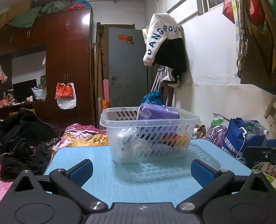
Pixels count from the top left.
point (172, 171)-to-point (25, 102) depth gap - 1845 millimeters
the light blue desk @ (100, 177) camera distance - 348 millimeters
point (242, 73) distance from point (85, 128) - 1304 millimeters
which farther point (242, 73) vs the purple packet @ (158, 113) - Point (242, 73)
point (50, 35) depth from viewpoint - 2056 millimeters
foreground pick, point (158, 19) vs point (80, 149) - Point (80, 149)
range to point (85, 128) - 1370 millimeters
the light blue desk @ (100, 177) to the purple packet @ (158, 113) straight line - 235 millimeters
